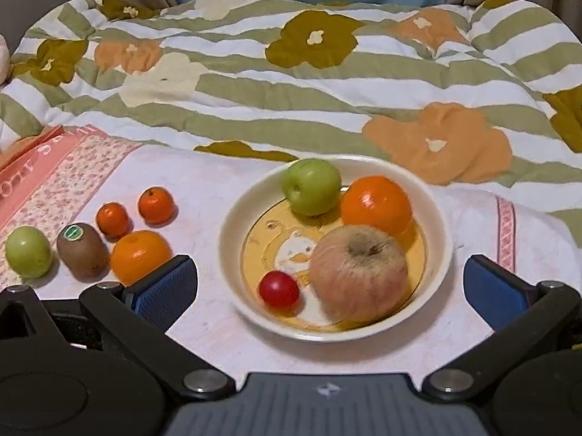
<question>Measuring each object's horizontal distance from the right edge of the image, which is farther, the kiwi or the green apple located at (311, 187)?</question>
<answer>The kiwi</answer>
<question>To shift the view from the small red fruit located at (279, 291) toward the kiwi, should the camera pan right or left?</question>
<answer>Left</answer>
